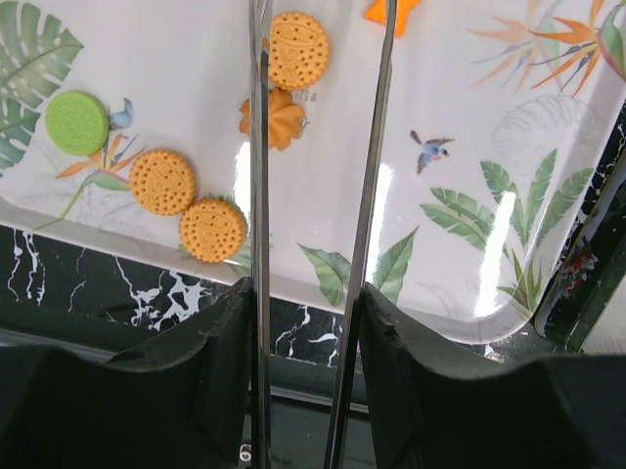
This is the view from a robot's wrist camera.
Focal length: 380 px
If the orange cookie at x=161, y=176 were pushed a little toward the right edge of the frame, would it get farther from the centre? No
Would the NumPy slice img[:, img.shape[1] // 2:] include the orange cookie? No
